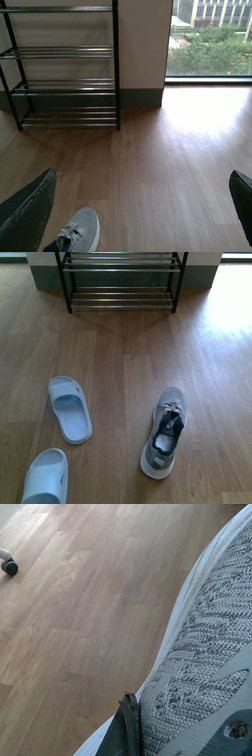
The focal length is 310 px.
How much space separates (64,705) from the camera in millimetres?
695

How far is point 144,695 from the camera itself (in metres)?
0.097

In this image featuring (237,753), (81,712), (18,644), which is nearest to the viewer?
(237,753)

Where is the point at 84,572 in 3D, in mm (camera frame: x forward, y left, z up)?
(988, 136, 187)

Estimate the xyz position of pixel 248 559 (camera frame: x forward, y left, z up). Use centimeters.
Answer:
(11.5, -4.5, 2.6)

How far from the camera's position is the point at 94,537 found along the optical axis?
1.105 meters

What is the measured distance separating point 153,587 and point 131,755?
79.5 centimetres

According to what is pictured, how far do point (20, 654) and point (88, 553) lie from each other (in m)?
0.426

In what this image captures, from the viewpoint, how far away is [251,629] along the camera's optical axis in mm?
87

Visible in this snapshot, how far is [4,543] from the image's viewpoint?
1293 mm

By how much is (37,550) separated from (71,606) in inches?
15.59

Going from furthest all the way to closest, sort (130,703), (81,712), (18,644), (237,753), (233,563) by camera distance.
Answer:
(18,644) → (81,712) → (233,563) → (130,703) → (237,753)

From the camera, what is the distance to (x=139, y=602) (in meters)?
0.825

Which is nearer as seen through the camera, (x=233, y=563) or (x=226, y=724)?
(x=226, y=724)

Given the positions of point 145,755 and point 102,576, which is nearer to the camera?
point 145,755

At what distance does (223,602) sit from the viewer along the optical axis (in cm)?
10.4

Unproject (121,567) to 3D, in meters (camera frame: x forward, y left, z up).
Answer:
(0.947, 0.016, 0.192)

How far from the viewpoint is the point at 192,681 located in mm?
85

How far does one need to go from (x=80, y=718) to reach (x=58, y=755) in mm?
89

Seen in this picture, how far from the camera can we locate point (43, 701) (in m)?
0.719

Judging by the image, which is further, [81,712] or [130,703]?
[81,712]

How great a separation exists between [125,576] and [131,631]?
219 millimetres

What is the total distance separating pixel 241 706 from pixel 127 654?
0.661 meters
